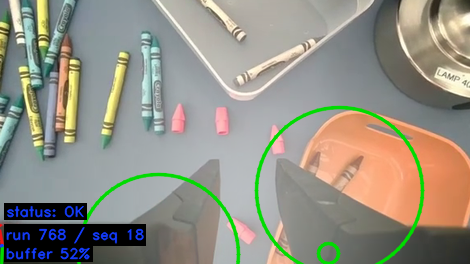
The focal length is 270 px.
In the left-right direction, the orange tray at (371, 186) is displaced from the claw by 11.4 centimetres right.
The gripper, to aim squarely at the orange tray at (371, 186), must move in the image down.
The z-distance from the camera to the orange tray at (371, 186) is 22.4 centimetres.
